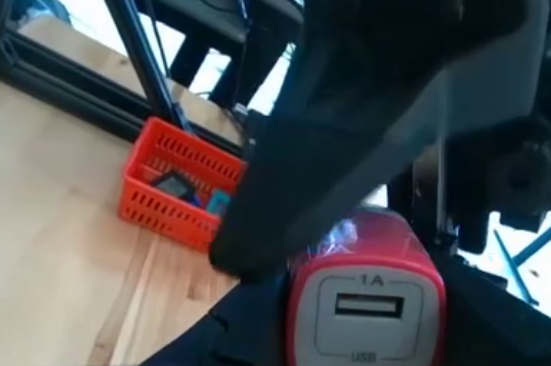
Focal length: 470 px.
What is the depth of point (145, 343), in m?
0.36
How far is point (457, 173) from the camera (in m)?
0.15
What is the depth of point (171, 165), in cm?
51.1
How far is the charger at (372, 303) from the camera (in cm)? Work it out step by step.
Physical size ≈ 2.8 cm
Opposite edges: (289, 303), (444, 303)
Size in the image = 444 − 289 = 155 px
Depth = focal length × physical size / size in the image = 470 × 2.8 / 155 = 8.5 cm
